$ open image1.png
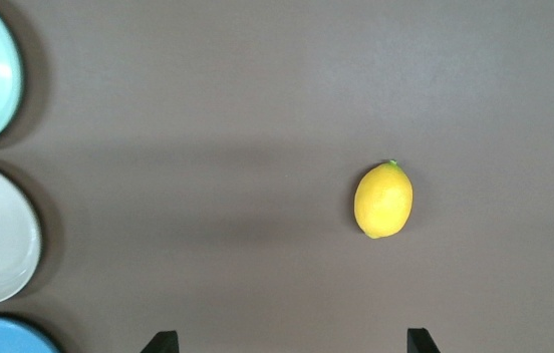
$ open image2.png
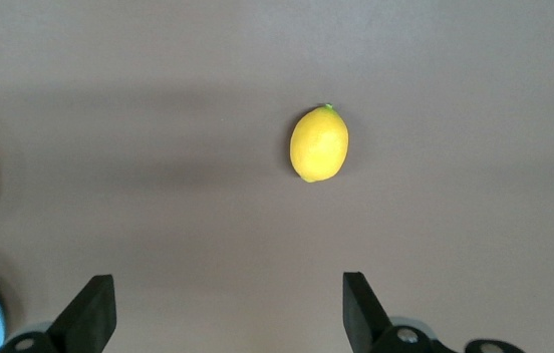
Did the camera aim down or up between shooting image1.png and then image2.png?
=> Down
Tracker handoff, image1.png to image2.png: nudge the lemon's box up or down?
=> Up
